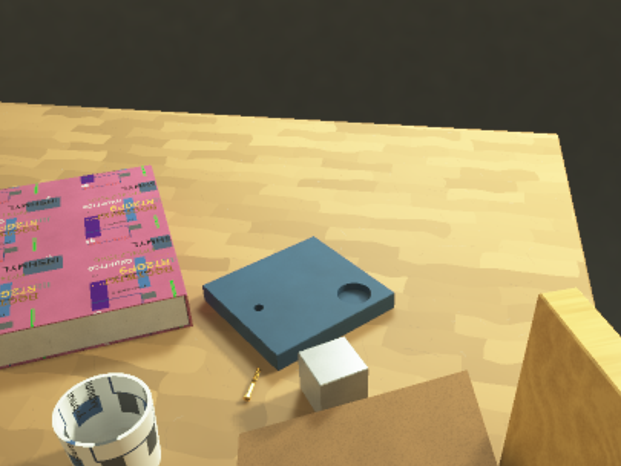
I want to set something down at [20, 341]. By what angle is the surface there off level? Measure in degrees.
89°

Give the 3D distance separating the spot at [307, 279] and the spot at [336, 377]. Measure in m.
0.122 m

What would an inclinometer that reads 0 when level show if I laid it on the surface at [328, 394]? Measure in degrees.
90°

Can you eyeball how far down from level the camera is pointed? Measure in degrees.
33°

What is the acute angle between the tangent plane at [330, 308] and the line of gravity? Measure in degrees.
90°

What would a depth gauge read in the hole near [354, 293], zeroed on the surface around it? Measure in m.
0.006 m

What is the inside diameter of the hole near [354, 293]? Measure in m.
0.025 m

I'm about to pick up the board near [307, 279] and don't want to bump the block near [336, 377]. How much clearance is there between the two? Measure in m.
0.021 m

